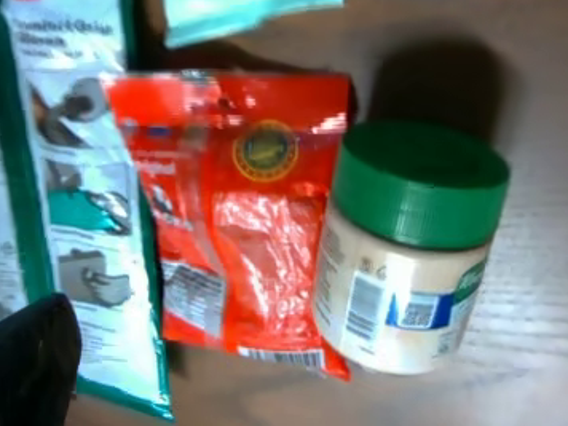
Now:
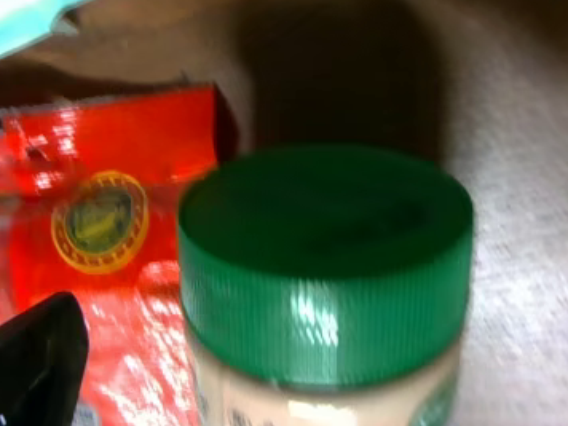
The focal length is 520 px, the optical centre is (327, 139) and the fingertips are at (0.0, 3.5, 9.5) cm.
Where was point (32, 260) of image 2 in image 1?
[217, 169]
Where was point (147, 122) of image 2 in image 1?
[302, 92]
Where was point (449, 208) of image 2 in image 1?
[493, 167]
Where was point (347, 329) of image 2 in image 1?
[431, 213]
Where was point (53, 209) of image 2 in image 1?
[235, 139]
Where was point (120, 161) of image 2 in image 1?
[279, 115]
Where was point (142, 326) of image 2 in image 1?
[283, 221]
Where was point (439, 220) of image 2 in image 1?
[487, 172]
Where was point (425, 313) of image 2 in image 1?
[473, 218]
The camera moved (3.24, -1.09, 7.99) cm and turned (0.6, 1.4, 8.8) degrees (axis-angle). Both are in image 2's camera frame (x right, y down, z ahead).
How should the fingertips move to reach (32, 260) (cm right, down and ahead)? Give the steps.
Match in image 1: (217, 169)
Lens distortion: small
Without the rotation = (217, 169) rotated by (-0.6, -1.4, -8.8) degrees = (210, 192)
Disparity in x = 210 - 32 = 178 px
Pixels from centre = 210 - 327 = -117 px
Depth = (focal length * move right - pixels from centre * move ahead) / disparity = (520 * 3.24 - (-117) * 7.99) / 178 = (1684.8 - (-934.83)) / 178 = 2619.63 / 178 = 14.7 cm
Right of the camera = (x - centre x) * depth / focal length = (32 - 327) * 14.7 / 520 = -8.3 cm
Down from the camera = (y - centre y) * depth / focal length = (260 - 139) * 14.7 / 520 = 3.4 cm
Offset = (right, down, depth) - fingertips = (-8.3, 3.4, 14.7) - (0.0, 3.5, 9.5) = (-8.3, -0.1, 5.2) cm
Between the fingers? no
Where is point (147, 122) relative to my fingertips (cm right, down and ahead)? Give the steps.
Match in image 1: (302, 92)
Lens distortion: small
Without the rotation = (302, 92) rotated by (-0.6, -1.4, -8.8) degrees = (283, 103)
Disparity in x = 283 - 147 = 136 px
Pixels from centre = 283 - 327 = -44 px
Depth = (focal length * move right - pixels from centre * move ahead) / disparity = (520 * 3.24 - (-44) * 7.99) / 136 = (1684.8 - (-351.56)) / 136 = 2036.36 / 136 = 15.0 cm
Right of the camera = (x - centre x) * depth / focal length = (147 - 327) * 15.0 / 520 = -5.2 cm
Down from the camera = (y - centre y) * depth / focal length = (122 - 139) * 15.0 / 520 = -0.5 cm
Offset = (right, down, depth) - fingertips = (-5.2, -0.5, 15.0) - (0.0, 3.5, 9.5) = (-5.2, -4.0, 5.5) cm
Between the fingers? no
